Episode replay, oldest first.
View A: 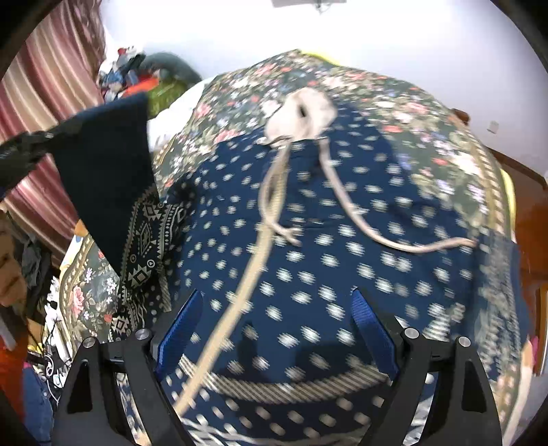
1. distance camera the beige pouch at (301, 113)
In this image, the depth of the beige pouch at (301, 113) is roughly 0.273 meters.
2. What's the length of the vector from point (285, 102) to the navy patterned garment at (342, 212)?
Measured point to point, point (285, 102) and the navy patterned garment at (342, 212) are 0.250 meters apart.
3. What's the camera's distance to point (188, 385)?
Seen from the camera, point (188, 385) lies at a depth of 0.146 meters.
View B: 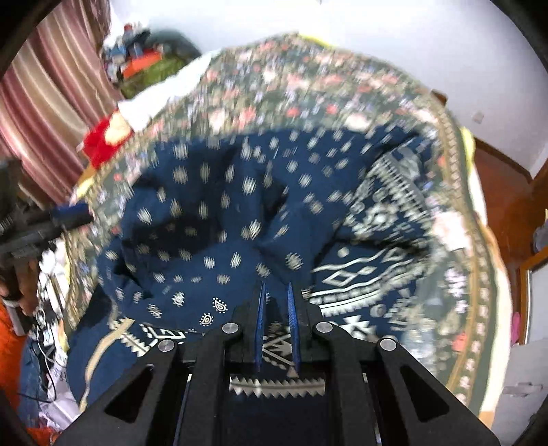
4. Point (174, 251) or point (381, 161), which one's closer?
Checking point (381, 161) against point (174, 251), the one with less depth is point (174, 251).
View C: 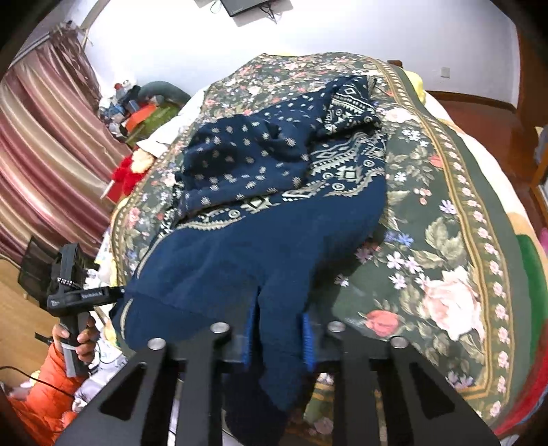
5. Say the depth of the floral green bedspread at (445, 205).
The floral green bedspread at (445, 205) appears at a camera distance of 0.151 meters.
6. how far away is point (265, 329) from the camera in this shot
The camera is separated from point (265, 329) by 0.098 meters.
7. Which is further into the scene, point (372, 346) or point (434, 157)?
Of point (372, 346) and point (434, 157), the one farther from the camera is point (434, 157).
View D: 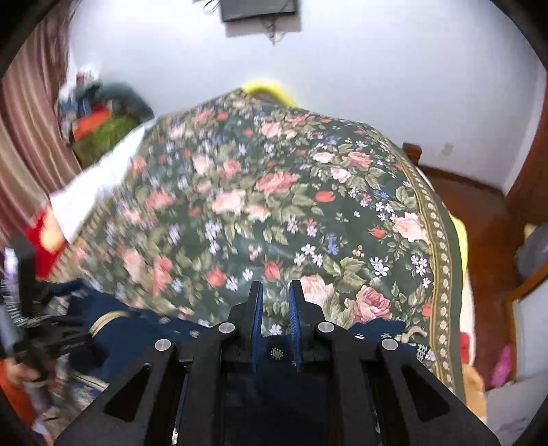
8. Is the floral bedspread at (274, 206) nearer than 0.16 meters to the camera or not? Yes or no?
No.
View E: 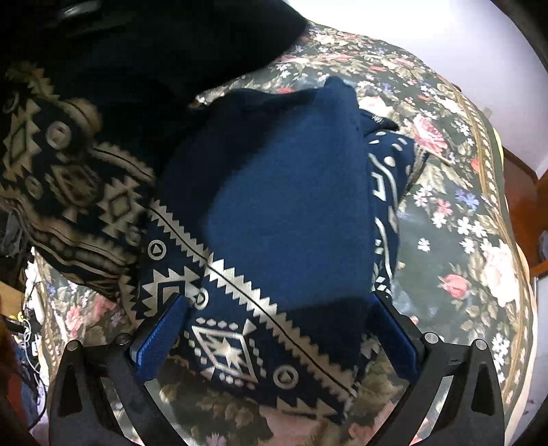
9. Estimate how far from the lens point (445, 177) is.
The range from the camera to point (445, 177) is 0.140 meters.
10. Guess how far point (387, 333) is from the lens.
The distance from the camera to point (387, 333) is 0.076 meters.
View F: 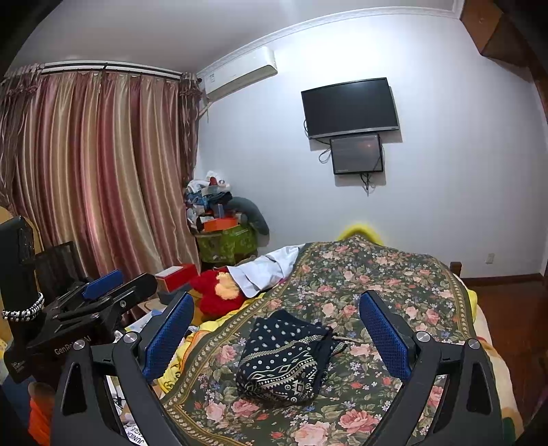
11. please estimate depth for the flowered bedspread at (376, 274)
The z-distance from the camera to the flowered bedspread at (376, 274) is 0.803 meters.
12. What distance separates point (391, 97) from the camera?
The distance between the lens and point (391, 97) is 1.169 meters.
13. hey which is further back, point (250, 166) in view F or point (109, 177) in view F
Between point (250, 166) in view F and point (109, 177) in view F, the more distant from the lens is point (250, 166) in view F.
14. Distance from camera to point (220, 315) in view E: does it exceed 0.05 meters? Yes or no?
Yes.
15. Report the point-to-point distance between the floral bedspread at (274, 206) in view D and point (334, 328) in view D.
A string stretched from the floral bedspread at (274, 206) in view D to point (334, 328) in view D would measure 0.213 meters.
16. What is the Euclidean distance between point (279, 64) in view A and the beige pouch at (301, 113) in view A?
Going straight from point (279, 64) in view A to the beige pouch at (301, 113) in view A covers 0.348 meters.
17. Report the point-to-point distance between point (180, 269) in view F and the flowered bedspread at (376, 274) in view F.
The actual distance between point (180, 269) in view F and the flowered bedspread at (376, 274) in view F is close to 1.166 meters.
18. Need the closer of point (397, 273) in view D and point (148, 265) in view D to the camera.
Depth-wise, of point (397, 273) in view D and point (148, 265) in view D, the nearer is point (397, 273) in view D.
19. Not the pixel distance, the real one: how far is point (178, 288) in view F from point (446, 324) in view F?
Going straight from point (178, 288) in view F to point (446, 324) in view F covers 1.363 meters.
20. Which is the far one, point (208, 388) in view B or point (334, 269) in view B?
Given point (208, 388) in view B and point (334, 269) in view B, the farther one from the lens is point (334, 269) in view B.
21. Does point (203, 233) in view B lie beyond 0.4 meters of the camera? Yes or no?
No.
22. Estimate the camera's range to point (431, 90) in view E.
From the lens, point (431, 90) in view E is about 0.217 meters away.
